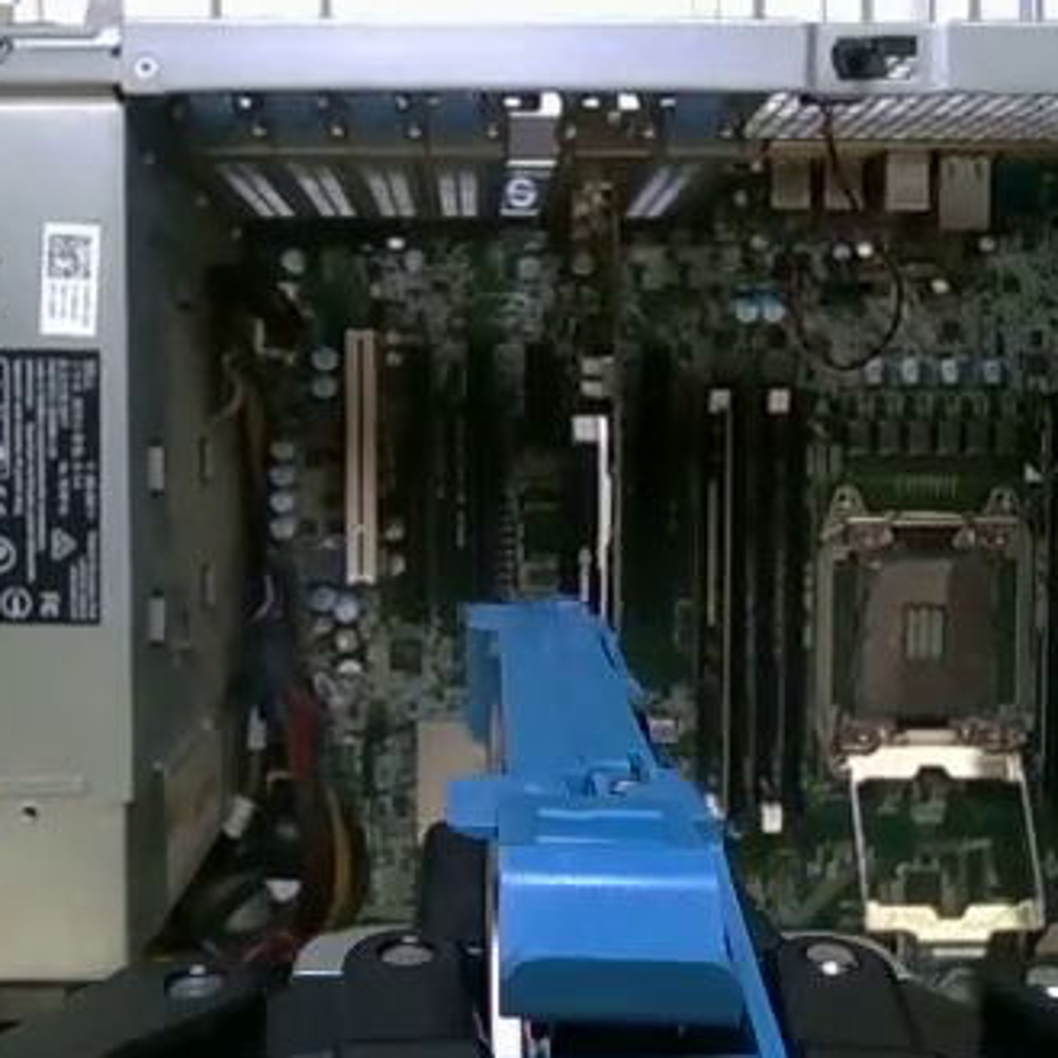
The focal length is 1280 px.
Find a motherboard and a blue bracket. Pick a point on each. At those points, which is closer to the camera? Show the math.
Motherboard: pixel (834, 422), depth ≈ 44.6 cm
Blue bracket: pixel (619, 921), depth ≈ 11.0 cm
Compare the depths: 11.0 < 44.6
Closer to the camera: blue bracket
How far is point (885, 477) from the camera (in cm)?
44.8
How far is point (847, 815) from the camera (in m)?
0.45
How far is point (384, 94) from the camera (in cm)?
29.4
